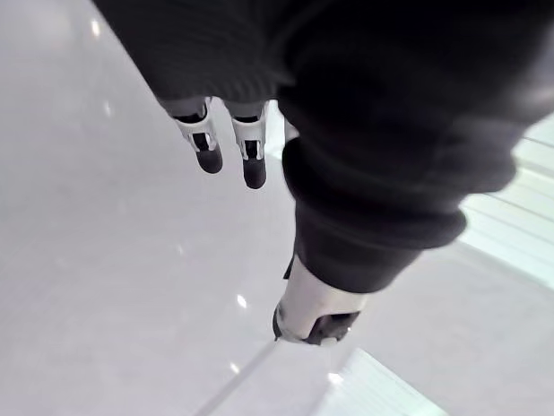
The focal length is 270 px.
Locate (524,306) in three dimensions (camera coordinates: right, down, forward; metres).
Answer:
(0.835, 0.331, 0.870)

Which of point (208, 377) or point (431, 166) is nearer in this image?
point (431, 166)

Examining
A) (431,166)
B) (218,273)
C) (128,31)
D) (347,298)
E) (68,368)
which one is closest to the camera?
(431,166)

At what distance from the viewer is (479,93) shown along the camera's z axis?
0.161ft

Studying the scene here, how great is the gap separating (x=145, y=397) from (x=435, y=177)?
0.80 metres

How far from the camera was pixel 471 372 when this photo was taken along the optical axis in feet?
2.43

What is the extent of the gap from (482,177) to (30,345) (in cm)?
94.3

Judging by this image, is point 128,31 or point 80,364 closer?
point 128,31

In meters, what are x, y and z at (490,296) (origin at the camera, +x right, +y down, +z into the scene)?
(0.731, 0.302, 0.891)

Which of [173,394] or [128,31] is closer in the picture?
[128,31]

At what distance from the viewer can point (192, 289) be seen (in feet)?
2.73

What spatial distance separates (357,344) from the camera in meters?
0.77

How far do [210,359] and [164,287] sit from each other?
252 millimetres

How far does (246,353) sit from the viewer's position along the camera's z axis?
73.8 cm

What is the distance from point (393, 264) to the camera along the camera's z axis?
5.77 inches

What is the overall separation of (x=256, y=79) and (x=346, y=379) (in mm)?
846

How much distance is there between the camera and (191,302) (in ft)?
2.65

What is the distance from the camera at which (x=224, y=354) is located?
2.388ft

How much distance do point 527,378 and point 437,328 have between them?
264mm

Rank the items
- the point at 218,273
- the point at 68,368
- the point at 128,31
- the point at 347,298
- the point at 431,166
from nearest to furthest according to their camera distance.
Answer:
the point at 431,166 → the point at 128,31 → the point at 347,298 → the point at 68,368 → the point at 218,273

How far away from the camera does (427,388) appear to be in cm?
71.6

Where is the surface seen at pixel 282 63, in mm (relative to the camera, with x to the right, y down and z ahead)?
(1, -33, 62)

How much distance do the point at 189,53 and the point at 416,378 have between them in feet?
3.03
